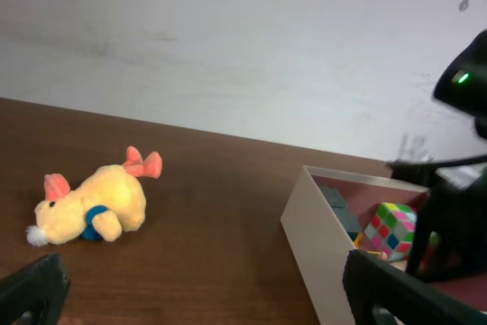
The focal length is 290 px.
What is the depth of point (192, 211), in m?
0.39
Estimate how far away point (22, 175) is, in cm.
38.0
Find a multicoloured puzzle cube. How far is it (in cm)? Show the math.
Position in the image: (390, 228)
Endpoints: (381, 251), (409, 206)
Apparent size = sqrt((409 - 381)^2 + (251 - 206)^2) = 53 px
Physical size ≈ 7.2 cm
Depth = focal length * physical size / apparent size = 290 * 7.2 / 53 = 39.4 cm
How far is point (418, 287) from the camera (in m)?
0.07
